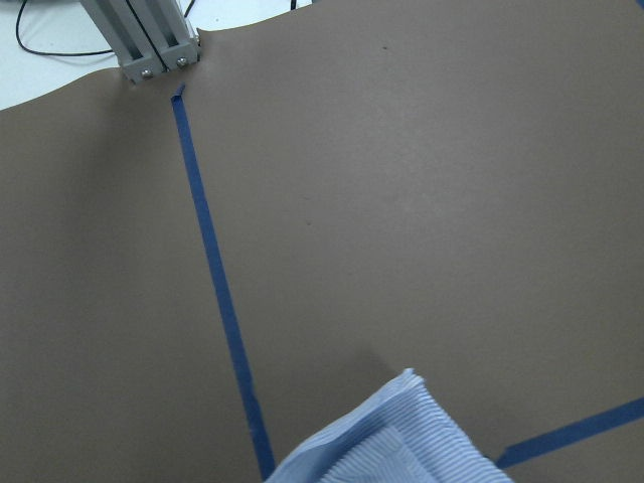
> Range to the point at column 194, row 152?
382 mm
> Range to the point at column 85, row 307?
340 mm
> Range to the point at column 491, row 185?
339 mm
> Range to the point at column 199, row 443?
294 mm
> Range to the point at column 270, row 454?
286 mm
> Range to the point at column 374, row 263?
327 mm
